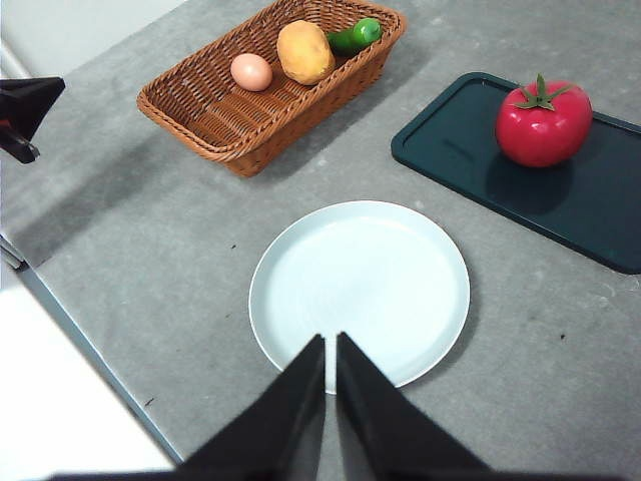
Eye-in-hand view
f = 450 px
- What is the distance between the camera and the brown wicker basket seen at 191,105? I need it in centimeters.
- 57.2 centimetres, roughly.
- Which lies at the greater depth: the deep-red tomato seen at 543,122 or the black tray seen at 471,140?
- The black tray sits farther back.
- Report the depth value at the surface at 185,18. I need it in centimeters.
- I'd say 76.3 centimetres.
